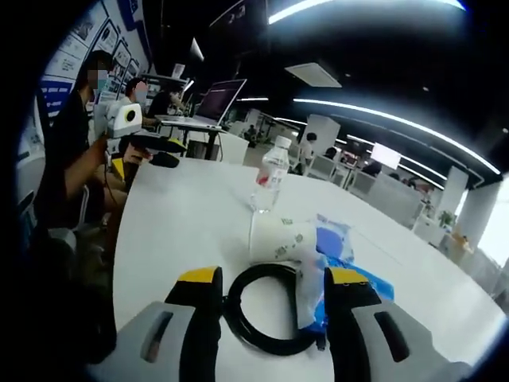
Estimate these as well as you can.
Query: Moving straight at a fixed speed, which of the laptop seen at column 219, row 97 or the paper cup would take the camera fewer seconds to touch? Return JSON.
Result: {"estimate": "the paper cup"}
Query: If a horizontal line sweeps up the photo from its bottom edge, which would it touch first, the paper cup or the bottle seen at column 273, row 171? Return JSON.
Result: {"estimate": "the paper cup"}
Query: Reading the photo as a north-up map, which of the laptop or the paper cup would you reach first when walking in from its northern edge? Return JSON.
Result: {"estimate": "the laptop"}
